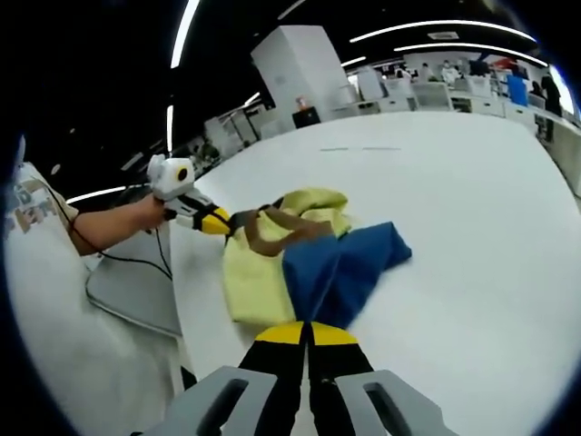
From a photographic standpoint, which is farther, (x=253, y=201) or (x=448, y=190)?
(x=253, y=201)

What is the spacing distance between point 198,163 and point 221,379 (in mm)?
5975

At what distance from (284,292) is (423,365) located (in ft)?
0.418

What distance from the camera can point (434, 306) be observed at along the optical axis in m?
0.124

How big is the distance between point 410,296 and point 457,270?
56 mm

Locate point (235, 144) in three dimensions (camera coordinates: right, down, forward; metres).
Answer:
(-1.984, -2.691, 5.217)

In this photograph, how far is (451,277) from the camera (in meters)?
0.134

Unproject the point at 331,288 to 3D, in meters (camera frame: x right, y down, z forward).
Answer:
(0.025, 0.044, 0.149)

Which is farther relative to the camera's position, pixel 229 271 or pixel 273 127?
pixel 273 127

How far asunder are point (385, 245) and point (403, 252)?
0.021 m

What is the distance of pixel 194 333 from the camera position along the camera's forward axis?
0.200m

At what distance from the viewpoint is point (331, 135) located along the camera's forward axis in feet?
2.413

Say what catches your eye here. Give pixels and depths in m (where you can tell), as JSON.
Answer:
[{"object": "white table", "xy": [472, 235]}, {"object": "crumpled garment", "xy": [303, 263], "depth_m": 0.148}]

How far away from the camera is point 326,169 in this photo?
17.42 inches

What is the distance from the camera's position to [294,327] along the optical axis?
0.097 metres

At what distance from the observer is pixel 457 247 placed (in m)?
0.151

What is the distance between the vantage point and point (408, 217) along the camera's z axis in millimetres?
217

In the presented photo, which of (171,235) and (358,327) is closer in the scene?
(358,327)
